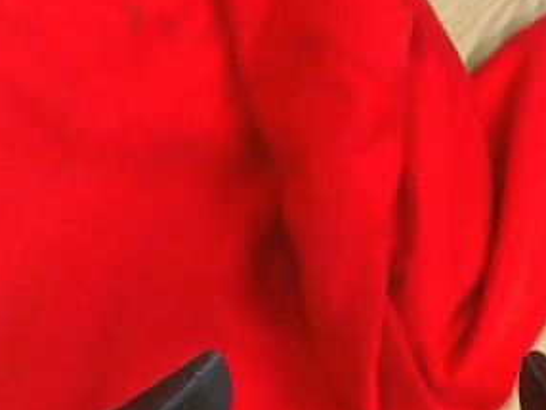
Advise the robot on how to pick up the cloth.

Pinch one of the raised folds between the gripper fingers and lift slowly so the cloth doesn't slip.

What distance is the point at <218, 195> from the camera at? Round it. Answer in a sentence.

The point at <218, 195> appears at a camera distance of 0.23 m.

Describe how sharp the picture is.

The picture is rather soft and blurry, with little fine detail visible in the fabric.

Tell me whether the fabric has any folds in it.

Yes, the fabric has several folds, mostly toward the right side.

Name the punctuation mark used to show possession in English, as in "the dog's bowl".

The apostrophe

